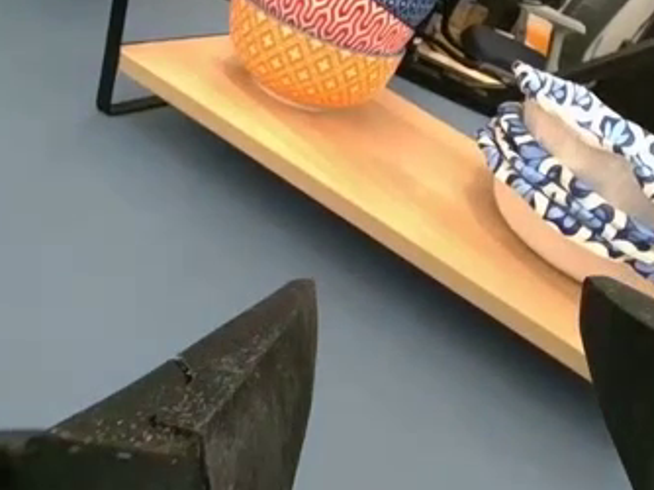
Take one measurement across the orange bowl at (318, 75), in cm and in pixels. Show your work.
True size ≈ 10.1 cm
Opposite edges: (229, 31), (376, 91)
Size in pixels = √((376 − 229)² + (91 − 31)²) = 159 px
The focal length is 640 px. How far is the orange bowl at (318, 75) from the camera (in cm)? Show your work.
Depth = focal length × true size ÷ size in pixels = 640 × 10.1 ÷ 159 = 40.7 cm
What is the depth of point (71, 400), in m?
0.229
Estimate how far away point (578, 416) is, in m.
0.351
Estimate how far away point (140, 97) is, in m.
0.426
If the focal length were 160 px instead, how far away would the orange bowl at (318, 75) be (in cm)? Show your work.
Depth = focal length × true size ÷ size in pixels = 160 × 10.1 ÷ 159 = 10.2 cm
